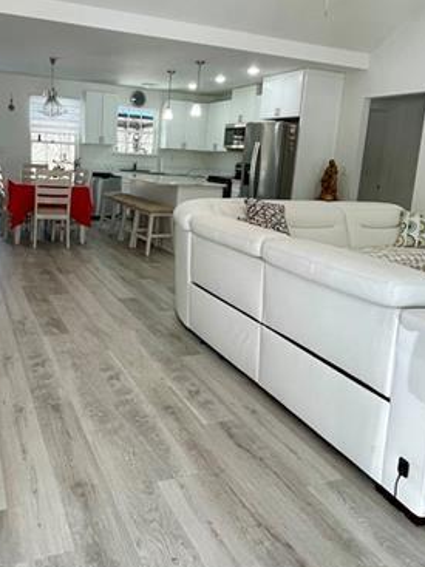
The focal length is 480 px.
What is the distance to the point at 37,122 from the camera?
7.50 meters

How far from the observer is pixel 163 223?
6267 millimetres

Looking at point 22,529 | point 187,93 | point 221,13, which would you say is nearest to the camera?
point 22,529

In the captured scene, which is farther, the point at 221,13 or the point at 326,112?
the point at 326,112

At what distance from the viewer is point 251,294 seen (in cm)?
253

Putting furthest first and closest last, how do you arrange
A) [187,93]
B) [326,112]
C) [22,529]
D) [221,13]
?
[187,93], [326,112], [221,13], [22,529]

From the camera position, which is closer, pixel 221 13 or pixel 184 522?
pixel 184 522

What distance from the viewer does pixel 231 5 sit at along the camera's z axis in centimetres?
458

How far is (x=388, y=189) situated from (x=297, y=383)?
4.58 meters

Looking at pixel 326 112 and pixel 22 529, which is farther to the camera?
pixel 326 112

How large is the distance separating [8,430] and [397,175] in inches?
214

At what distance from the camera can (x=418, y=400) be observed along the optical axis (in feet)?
5.57

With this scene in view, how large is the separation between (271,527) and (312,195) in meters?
5.43

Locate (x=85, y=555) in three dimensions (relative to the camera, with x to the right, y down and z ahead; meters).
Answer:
(-0.40, 0.82, 1.49)

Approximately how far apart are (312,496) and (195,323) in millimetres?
1448

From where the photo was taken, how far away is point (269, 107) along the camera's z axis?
21.9 feet

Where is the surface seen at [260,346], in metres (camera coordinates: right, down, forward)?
(0.22, 0.31, 2.50)

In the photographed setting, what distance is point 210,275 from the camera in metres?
2.88

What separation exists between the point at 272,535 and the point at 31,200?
4.65 meters

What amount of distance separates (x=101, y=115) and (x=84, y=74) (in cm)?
79

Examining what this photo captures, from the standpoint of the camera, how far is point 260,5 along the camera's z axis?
4661 millimetres

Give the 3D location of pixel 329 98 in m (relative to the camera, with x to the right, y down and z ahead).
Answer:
(1.50, -2.48, 6.36)

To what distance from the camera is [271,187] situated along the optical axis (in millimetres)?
6517
